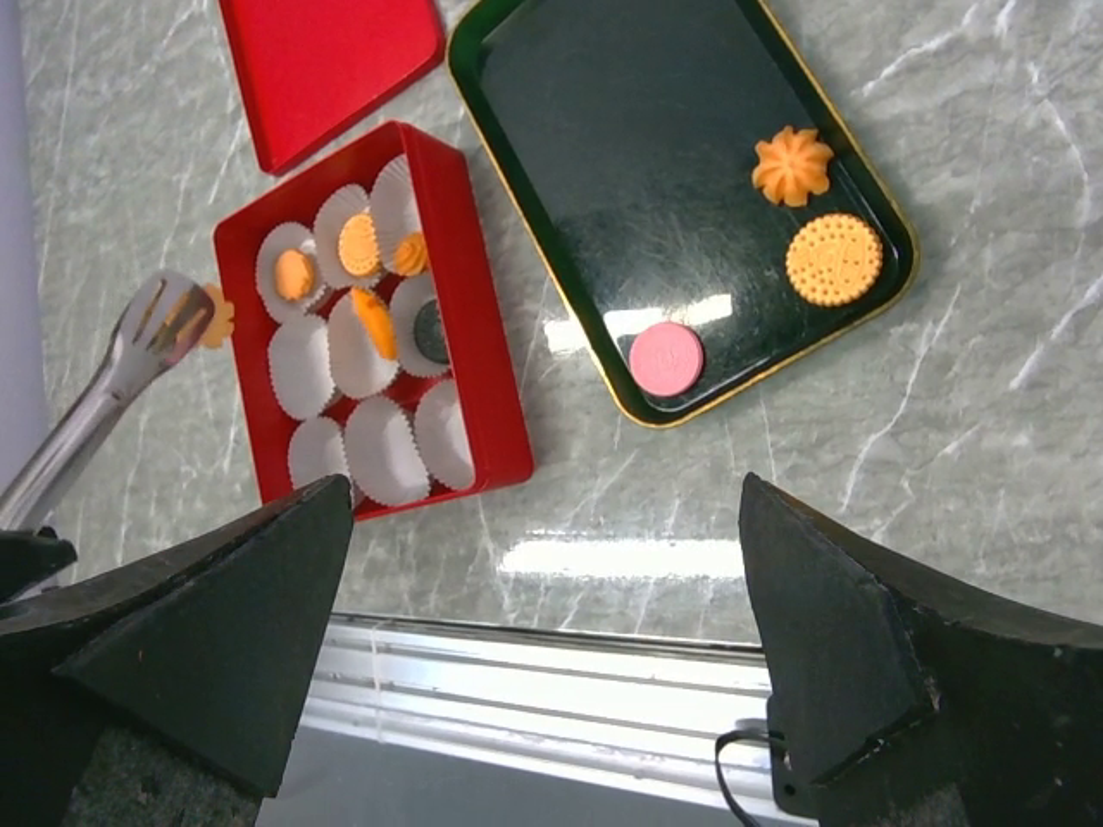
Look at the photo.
**Question:** If the picture were mirrored horizontally, on which side of the round orange cookie at <833, 259> would the red lid show up, left or right?
Options: right | left
**Answer:** right

**Question:** Of the red lid or the round orange cookie at <833, 259>, which would a right-moving sweep hit last?
Options: the red lid | the round orange cookie
**Answer:** the round orange cookie

**Question:** If pixel rows were numbered from the bottom of the photo upward, which of the pink cookie at <667, 354> or the red lid would sit on a lower-numbered row?
Options: the red lid | the pink cookie
**Answer:** the pink cookie

